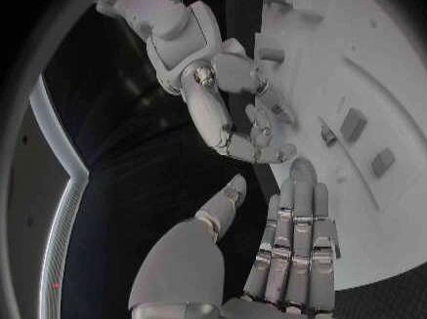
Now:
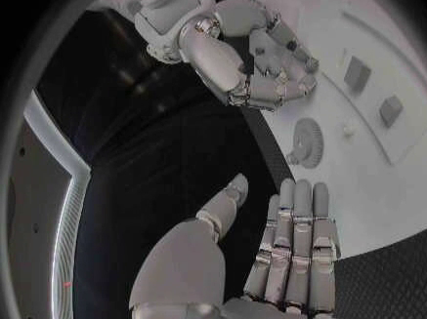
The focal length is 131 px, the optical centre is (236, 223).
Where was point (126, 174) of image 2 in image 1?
[124, 184]
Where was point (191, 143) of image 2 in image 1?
[190, 163]
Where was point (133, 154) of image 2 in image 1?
[132, 165]
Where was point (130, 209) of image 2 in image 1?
[126, 220]
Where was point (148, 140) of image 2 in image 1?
[148, 154]
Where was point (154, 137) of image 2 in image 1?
[155, 151]
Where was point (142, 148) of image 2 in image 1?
[142, 161]
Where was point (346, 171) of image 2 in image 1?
[336, 212]
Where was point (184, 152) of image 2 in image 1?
[182, 171]
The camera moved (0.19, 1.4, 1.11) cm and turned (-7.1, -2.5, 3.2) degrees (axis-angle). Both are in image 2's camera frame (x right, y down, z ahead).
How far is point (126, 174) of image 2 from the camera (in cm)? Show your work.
Match in image 1: (124, 184)
Lens distortion: too large to triangulate
Depth by eye ~ 79.1 cm
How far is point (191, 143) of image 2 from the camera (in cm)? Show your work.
Match in image 1: (190, 163)
Lens distortion: too large to triangulate
Depth by eye ~ 77.2 cm
